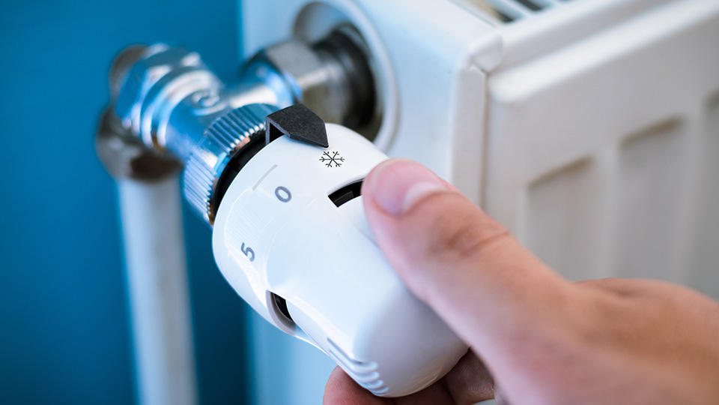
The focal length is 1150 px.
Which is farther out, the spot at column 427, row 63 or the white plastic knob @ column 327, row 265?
The spot at column 427, row 63 lies farther out.

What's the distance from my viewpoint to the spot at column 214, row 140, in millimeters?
Estimated at 310 millimeters.

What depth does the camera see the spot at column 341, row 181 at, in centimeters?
About 28.0 centimeters.

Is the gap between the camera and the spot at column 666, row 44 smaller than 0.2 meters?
No.

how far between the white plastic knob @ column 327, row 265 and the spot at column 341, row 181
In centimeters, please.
About 2.5 centimeters apart.

